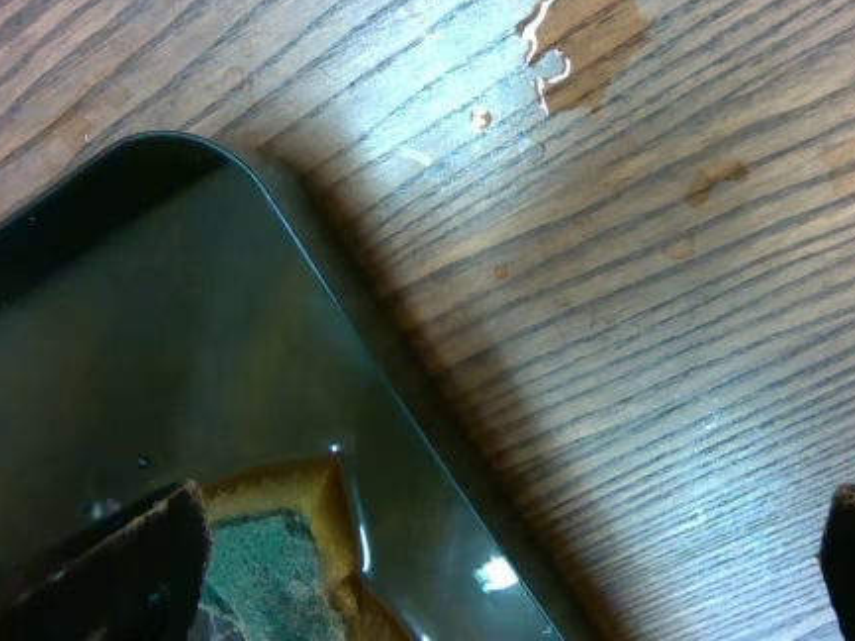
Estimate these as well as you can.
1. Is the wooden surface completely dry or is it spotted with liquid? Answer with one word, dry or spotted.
Spotted
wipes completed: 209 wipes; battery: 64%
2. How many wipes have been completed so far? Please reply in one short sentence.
209 wipes have been completed.
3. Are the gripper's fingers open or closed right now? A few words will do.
Open, fingers wide apart
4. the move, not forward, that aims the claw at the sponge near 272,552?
2.7 inches left / 3.0 inches down
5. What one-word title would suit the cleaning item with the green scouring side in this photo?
Sponge
